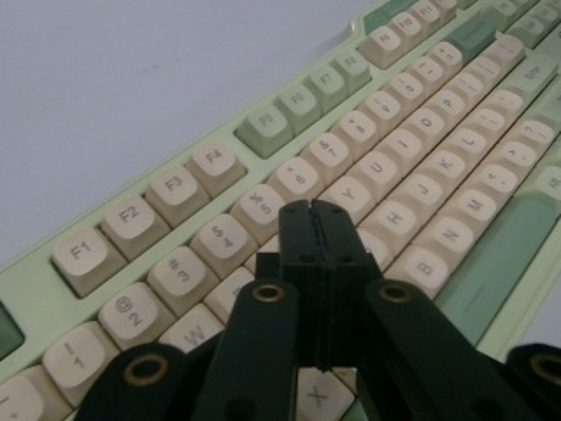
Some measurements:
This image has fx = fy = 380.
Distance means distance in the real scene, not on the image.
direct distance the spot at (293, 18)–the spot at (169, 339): 23.6 cm
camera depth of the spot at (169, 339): 11.4 cm
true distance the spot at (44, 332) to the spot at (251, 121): 10.5 cm
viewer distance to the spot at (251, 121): 15.5 cm
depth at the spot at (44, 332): 11.6 cm
